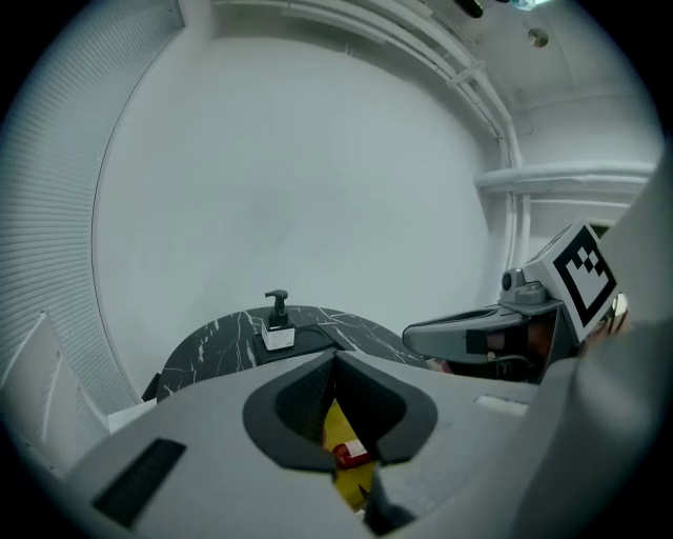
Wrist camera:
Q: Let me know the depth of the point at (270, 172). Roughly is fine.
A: 71 cm
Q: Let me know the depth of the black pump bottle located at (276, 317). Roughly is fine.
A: 34 cm
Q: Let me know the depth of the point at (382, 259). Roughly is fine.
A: 105 cm
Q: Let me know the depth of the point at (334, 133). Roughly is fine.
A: 79 cm
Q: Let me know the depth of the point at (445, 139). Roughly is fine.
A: 107 cm
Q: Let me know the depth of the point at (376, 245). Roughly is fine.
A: 102 cm
